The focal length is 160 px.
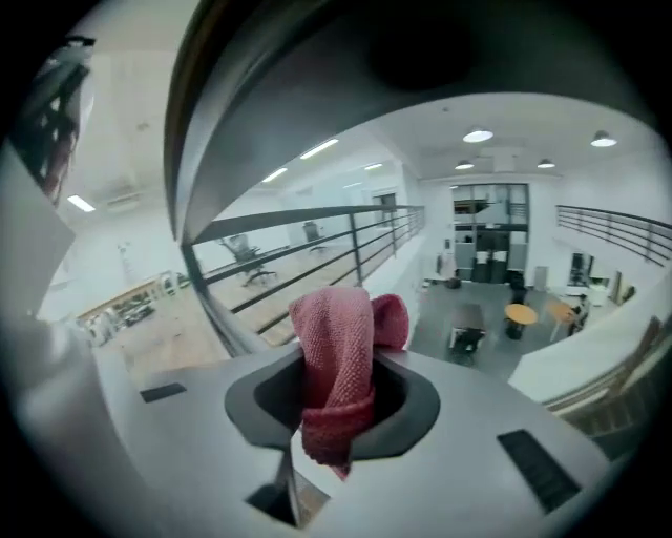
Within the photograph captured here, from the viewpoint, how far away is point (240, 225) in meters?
0.781

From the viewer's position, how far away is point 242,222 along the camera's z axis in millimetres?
782

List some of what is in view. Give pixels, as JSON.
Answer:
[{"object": "handrail", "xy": [281, 224]}, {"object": "red cloth", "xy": [337, 361]}]
